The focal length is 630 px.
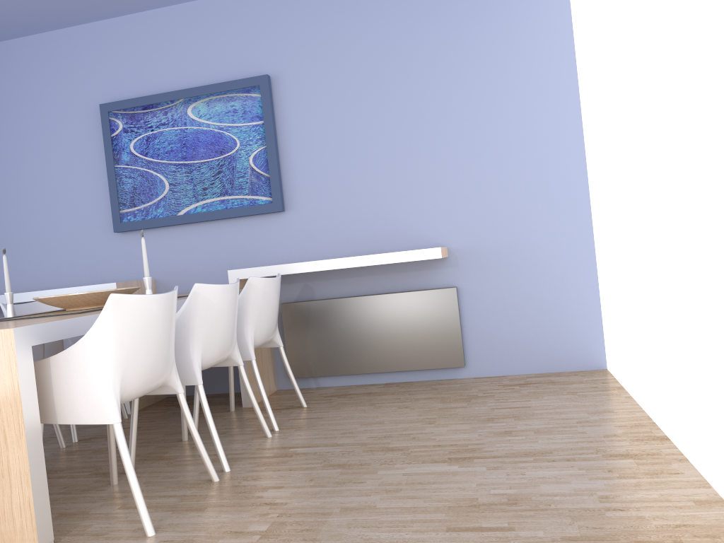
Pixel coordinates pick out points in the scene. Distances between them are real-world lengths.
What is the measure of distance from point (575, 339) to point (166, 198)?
284 centimetres

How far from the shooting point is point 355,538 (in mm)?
1847

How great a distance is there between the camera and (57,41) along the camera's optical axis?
4511 mm

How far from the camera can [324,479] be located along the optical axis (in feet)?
7.81

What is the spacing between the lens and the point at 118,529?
2104mm

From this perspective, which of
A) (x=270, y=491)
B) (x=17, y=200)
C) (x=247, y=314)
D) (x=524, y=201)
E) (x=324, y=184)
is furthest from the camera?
(x=17, y=200)

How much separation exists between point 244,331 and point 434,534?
1.69 metres

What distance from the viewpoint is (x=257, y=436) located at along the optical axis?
3.11m

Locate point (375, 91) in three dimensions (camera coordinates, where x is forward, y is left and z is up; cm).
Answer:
(404, -8, 116)

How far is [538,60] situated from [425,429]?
7.70 ft

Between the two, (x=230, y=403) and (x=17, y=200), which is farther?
(x=17, y=200)

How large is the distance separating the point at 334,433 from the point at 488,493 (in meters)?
1.09

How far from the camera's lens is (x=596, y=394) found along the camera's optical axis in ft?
10.5

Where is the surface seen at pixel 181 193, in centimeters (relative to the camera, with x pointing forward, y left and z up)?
(428, 123, 53)

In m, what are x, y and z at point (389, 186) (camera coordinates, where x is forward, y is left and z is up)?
(4.05, -0.18, 0.55)

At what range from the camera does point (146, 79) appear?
14.4ft

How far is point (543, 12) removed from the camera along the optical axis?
3802 mm

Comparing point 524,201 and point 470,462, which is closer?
point 470,462

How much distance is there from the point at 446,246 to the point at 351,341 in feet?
2.83

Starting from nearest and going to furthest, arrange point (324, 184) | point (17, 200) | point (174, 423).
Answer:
point (174, 423)
point (324, 184)
point (17, 200)

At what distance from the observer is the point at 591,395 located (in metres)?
3.21

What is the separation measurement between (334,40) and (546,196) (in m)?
1.70

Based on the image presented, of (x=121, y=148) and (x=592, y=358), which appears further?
(x=121, y=148)
